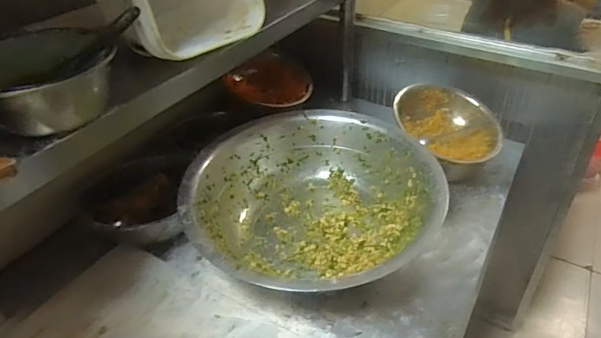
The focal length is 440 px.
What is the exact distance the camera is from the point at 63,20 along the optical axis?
77.1 cm

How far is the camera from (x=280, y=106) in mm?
1219

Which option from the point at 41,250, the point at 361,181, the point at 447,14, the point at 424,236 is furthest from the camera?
the point at 447,14

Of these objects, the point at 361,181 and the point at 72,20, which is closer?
the point at 72,20

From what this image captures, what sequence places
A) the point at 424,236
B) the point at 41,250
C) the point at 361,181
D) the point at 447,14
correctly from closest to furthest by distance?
the point at 424,236 < the point at 41,250 < the point at 361,181 < the point at 447,14

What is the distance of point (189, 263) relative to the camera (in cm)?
87.8

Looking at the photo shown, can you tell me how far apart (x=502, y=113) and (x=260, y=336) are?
2.834 feet

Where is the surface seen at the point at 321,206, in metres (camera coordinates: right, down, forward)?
(0.050, 0.083, 0.980)

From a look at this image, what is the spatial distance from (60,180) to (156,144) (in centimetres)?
19.0

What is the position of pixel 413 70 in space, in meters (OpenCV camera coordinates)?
(0.333, -0.289, 1.250)

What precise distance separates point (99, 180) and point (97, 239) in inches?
4.37

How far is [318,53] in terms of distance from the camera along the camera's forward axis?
133.3 cm

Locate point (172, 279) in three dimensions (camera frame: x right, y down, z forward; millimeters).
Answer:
(-228, 200, 839)

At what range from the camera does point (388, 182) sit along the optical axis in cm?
96.4

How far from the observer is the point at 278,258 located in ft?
2.868

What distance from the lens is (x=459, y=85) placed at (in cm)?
119.0

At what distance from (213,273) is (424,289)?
39.3cm

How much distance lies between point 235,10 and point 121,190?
42.5 cm

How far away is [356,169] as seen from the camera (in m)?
1.023

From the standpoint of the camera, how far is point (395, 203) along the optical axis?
3.083 ft

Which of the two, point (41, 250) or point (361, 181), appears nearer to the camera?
point (41, 250)

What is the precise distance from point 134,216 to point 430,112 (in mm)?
737
